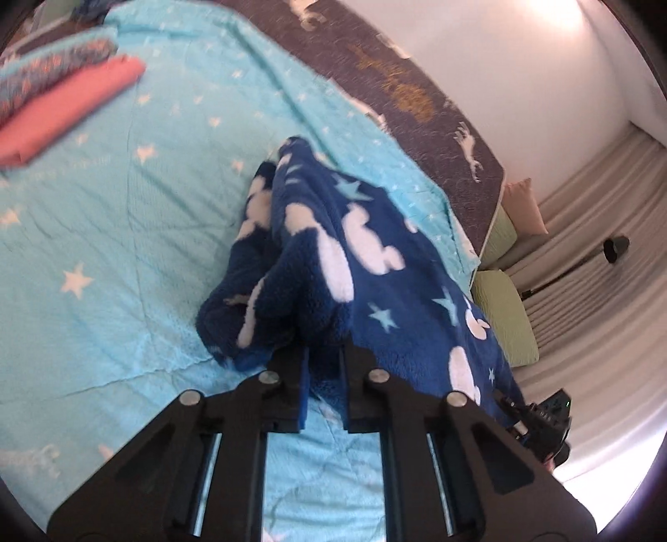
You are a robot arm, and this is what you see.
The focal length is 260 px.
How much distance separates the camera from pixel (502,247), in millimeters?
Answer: ~1160 mm
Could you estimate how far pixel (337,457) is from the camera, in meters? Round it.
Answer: ~0.14 m
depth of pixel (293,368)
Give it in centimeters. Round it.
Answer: ~9 cm
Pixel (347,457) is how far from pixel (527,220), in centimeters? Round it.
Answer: ~147 cm
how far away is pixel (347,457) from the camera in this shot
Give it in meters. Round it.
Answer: ~0.14 m
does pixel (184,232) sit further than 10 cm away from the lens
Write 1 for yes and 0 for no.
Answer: 1
